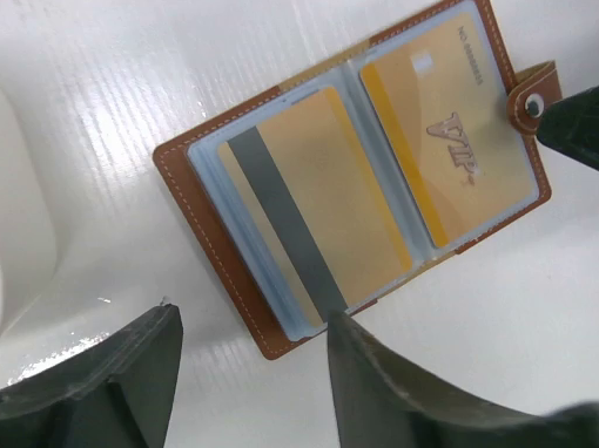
Compute the norm of the vector from the yellow-orange card at pixel (435,89) to the card holder at pixel (370,167).
=> 4.3 cm
Does a 5 cm opening suffice to grasp the card holder at pixel (370,167) across its width?
=> nope
What's the biggest dimension of the yellow-orange card at pixel (435,89)?
=> 8.6 cm
